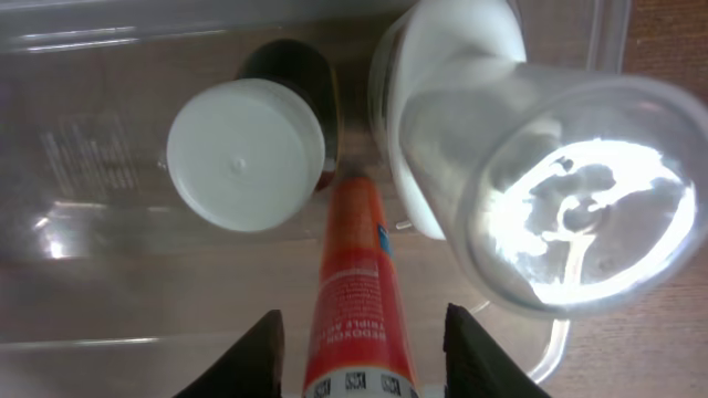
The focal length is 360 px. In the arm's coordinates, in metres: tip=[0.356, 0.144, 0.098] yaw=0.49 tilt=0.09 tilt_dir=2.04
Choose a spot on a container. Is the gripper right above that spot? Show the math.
Container: at (136, 287)
Spot straight below the gripper: (351, 196)
Offset right in the image ~ -0.132 m
Offset up in the image ~ -0.060 m
Image right, in the arm's axes = (cos(yaw), sin(yaw)) = (cos(0.49), sin(0.49)) = (0.882, 0.471)
Image up, in the arm's axes = (-sin(yaw), cos(yaw)) = (-0.471, 0.882)
Move = offset right * image right + offset up * image up = -0.132 * (0.882, 0.471) + (-0.060) * (-0.471, 0.882) = (-0.088, -0.115) m
Goal = tip + move = (0.356, 0.144) + (-0.088, -0.115) = (0.268, 0.029) m
Length of the move = sqrt((-0.088)**2 + (-0.115)**2) = 0.145 m
Lined up (within 0.02 m)? 0.145 >= 0.02, so no
